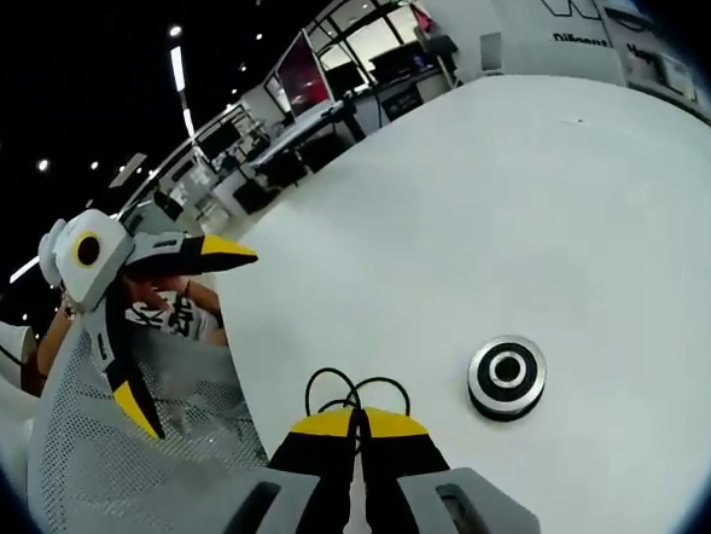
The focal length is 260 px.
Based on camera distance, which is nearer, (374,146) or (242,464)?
(242,464)

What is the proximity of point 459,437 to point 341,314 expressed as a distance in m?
0.14

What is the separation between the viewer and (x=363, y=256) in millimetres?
250

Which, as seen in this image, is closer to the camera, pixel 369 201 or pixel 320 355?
pixel 320 355

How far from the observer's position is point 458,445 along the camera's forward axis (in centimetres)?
10.2

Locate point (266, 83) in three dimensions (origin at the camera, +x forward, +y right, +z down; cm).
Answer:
(389.4, -177.0, -365.7)

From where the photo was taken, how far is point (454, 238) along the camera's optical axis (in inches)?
8.21

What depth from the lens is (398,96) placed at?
1667 mm

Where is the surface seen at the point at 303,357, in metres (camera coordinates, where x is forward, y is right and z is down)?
(0.197, -0.043, 0.073)

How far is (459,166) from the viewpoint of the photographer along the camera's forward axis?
0.29 meters

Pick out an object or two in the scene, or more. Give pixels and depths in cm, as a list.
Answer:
- wheel [507, 377]: 9.9 cm

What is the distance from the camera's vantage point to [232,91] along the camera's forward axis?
11.780ft

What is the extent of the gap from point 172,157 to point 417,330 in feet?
18.24

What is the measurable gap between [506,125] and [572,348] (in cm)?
38.7

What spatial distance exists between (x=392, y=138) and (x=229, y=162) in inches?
130.73

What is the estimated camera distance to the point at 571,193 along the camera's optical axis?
0.564ft

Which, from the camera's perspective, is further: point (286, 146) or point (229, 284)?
point (286, 146)

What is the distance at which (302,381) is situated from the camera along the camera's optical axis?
7.09 inches
